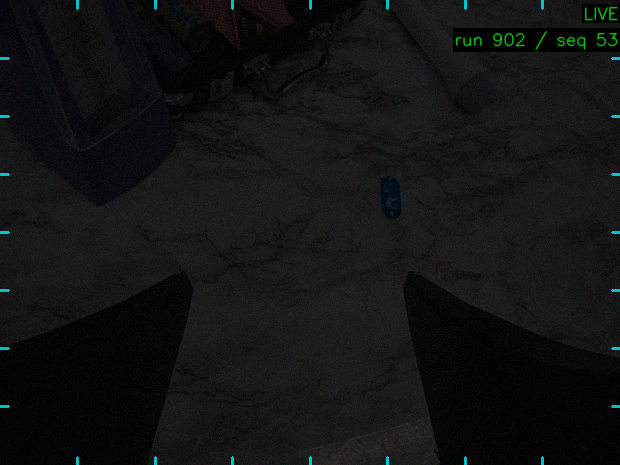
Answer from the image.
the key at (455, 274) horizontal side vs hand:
right
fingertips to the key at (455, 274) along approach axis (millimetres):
140
